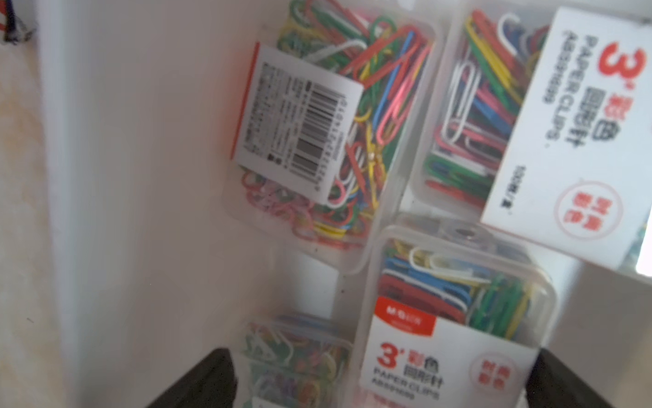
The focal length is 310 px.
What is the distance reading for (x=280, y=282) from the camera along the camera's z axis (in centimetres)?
14.1

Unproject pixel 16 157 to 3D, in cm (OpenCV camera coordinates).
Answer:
(-16.8, -2.5, 20.2)

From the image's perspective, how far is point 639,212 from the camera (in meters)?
0.057

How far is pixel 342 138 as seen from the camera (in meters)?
0.089

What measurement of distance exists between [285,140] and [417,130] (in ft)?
0.135

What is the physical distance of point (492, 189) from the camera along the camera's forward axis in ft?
0.227

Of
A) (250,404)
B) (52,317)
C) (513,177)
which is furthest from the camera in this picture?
(52,317)

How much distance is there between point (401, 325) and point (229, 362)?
54 millimetres

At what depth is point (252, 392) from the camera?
127 millimetres

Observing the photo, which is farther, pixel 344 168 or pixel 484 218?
pixel 344 168

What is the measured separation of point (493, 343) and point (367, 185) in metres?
0.053

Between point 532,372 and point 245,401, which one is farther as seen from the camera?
point 245,401

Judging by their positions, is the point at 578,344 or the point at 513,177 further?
the point at 578,344

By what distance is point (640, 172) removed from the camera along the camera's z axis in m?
0.055

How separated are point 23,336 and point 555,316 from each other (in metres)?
0.324

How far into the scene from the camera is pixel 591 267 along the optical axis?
0.086 m

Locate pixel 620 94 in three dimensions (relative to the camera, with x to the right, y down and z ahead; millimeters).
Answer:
(60, -21, 53)

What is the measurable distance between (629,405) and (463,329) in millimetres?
73

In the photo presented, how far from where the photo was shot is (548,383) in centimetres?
7.5

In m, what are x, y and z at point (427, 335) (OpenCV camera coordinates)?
(0.029, 0.034, 0.084)

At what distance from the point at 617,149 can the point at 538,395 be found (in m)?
0.065

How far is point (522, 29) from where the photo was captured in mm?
64

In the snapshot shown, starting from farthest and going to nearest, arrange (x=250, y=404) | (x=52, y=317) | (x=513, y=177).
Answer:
(x=52, y=317), (x=250, y=404), (x=513, y=177)
